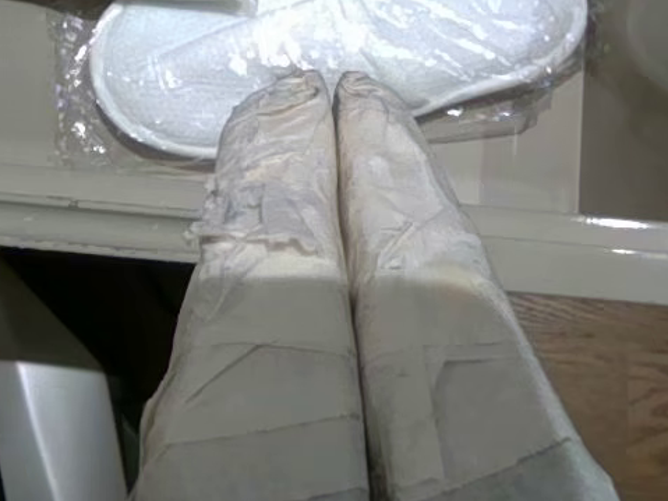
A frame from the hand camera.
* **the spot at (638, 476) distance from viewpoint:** 91.3 cm
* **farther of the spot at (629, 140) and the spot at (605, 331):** the spot at (605, 331)
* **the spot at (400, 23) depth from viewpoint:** 47.4 cm
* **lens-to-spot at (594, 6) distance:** 51.2 cm
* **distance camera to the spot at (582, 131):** 52.1 cm
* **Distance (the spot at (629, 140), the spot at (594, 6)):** 10.0 cm
